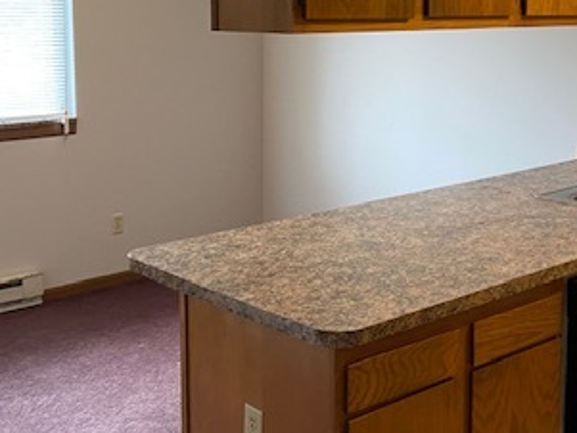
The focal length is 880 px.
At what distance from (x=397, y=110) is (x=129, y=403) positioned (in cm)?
211

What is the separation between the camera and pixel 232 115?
5628mm

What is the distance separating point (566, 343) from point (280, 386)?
0.93 meters

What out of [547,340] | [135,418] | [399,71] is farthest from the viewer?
[399,71]

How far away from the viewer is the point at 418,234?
2.72 metres

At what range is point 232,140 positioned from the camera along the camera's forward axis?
223 inches

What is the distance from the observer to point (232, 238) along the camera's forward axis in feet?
8.63

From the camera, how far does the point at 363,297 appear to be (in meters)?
2.13

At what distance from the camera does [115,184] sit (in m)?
5.13

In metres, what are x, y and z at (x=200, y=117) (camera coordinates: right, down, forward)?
(-0.55, -0.61, 5.45)

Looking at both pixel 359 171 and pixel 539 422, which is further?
pixel 359 171

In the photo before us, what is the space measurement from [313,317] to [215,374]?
1.44 ft

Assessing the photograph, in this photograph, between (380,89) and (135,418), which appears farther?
(380,89)

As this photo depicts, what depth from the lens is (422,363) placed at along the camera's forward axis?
2152 millimetres

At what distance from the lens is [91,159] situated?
5.01 metres

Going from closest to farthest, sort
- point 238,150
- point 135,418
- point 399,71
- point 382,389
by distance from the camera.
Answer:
point 382,389, point 135,418, point 399,71, point 238,150

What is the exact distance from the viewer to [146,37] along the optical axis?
508cm

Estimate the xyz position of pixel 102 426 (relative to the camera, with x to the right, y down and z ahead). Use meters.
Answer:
(-0.72, 0.80, 3.54)

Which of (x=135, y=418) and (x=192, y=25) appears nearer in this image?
(x=135, y=418)

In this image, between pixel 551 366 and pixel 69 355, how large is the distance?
96.7 inches

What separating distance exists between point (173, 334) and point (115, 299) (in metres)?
0.65

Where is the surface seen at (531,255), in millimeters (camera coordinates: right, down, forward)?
(683, 108, 2491)

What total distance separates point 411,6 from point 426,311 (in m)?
0.84
